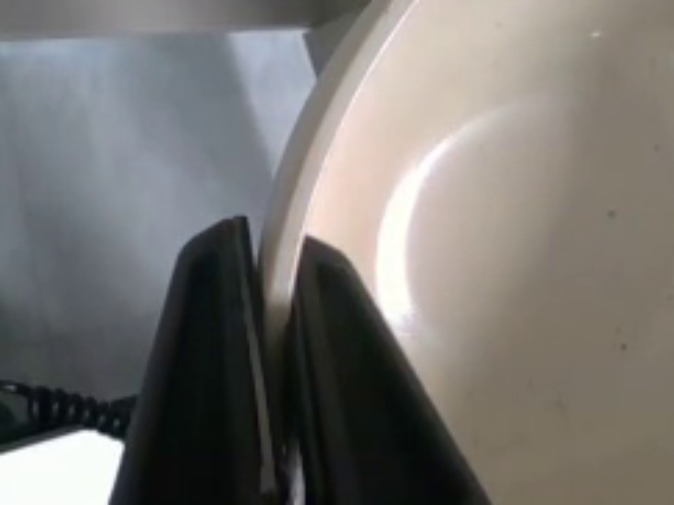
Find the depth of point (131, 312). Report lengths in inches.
32.5 inches from the camera.
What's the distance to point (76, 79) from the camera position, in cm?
I'd estimate 78.8 centimeters.
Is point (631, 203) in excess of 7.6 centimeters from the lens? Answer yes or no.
Yes
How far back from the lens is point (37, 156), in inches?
Around 30.2 inches.
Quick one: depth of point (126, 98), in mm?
819 millimeters, roughly.
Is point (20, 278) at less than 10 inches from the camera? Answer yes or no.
No
